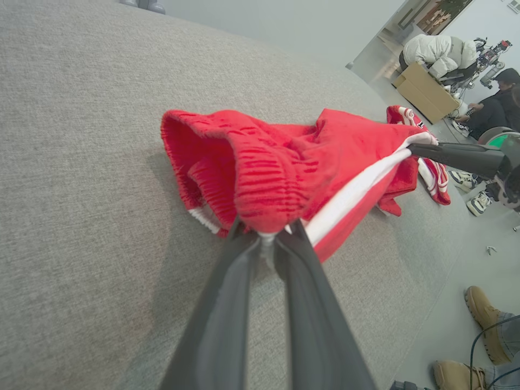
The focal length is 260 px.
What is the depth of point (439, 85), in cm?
241.0
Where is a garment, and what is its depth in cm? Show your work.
Location: (440, 50)
Endpoints: (403, 55), (477, 59)
Size in the image = √((477 - 403)² + (59 - 55)²) = 74 px
Physical size ≈ 72.3 cm
Depth = focal length · physical size / size in the image = 260 · 72.3 / 74 = 254.0 cm
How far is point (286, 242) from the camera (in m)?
0.079
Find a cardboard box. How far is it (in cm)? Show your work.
Location: (418, 87)
Endpoints: (403, 72), (447, 114)
Size in the image = √((447 - 403)² + (114 - 72)²) = 61 px
Physical size ≈ 57.6 cm
Depth = focal length · physical size / size in the image = 260 · 57.6 / 61 = 245.5 cm
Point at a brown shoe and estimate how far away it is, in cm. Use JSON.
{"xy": [452, 372], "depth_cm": 65.8}
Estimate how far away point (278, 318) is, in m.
0.175
